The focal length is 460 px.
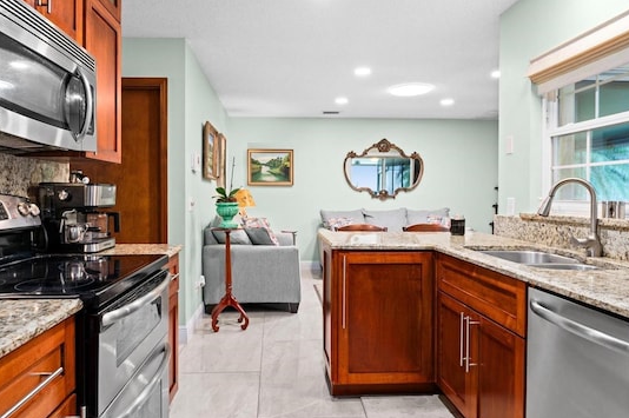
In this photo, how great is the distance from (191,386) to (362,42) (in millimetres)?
3008

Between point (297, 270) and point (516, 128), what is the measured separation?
2350 millimetres

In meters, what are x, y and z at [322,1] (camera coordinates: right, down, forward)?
(0.05, -1.40, 3.10)

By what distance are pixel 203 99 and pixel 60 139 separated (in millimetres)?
3225

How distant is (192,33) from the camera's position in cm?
367

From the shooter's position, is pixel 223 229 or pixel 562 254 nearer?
pixel 562 254

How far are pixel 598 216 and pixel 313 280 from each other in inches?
177

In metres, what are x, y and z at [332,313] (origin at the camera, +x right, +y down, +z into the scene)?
(0.10, 0.60, 2.63)

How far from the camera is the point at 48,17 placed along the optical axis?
5.41ft

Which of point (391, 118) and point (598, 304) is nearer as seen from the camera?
point (598, 304)

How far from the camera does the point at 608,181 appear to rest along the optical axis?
2.50 meters

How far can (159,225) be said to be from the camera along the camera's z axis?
3.76 meters

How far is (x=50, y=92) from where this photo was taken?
1543mm

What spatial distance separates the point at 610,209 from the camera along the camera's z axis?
87.6 inches

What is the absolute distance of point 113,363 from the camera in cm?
130

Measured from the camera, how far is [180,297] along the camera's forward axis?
3.66 metres

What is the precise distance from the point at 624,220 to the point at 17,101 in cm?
240

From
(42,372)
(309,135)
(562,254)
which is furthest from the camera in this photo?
(309,135)

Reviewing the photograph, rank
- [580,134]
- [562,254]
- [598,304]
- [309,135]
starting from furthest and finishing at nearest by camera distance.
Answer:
[309,135] → [580,134] → [562,254] → [598,304]

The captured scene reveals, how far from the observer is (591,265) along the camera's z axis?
204 cm

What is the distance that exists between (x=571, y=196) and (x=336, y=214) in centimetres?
478

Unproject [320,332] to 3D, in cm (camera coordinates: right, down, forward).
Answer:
(5, 105, 388)

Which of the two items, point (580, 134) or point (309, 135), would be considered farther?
point (309, 135)
